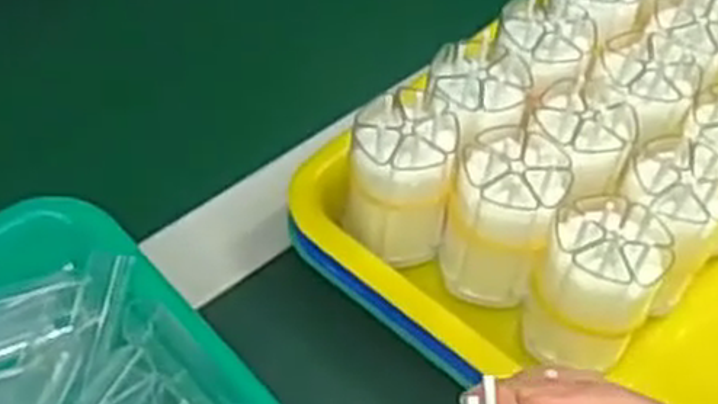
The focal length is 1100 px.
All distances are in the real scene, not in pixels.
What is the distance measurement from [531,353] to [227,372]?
0.113 metres

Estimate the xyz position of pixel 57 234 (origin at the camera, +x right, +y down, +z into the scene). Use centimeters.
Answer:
(-11.3, 1.2, 40.9)

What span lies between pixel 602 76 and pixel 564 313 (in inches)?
3.97

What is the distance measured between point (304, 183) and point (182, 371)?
8.6cm

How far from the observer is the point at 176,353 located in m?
0.390

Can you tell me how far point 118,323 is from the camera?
15.45 inches

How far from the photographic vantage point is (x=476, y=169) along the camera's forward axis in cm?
39.0

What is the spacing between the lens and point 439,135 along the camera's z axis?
1.309ft

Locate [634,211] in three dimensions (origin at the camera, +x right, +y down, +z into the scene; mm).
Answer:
(96, 3, 385)

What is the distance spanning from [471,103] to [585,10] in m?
0.074

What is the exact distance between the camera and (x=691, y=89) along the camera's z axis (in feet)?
1.395

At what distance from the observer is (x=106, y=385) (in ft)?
1.244

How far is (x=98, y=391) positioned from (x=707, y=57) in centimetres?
26.8

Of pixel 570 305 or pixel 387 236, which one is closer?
pixel 570 305

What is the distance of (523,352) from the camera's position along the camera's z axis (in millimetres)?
412

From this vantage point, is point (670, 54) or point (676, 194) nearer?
point (676, 194)

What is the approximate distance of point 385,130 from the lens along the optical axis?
393 millimetres

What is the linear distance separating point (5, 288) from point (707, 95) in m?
0.274

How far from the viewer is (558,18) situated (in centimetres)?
44.4

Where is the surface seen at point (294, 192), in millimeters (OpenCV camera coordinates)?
(-25, -4, 420)
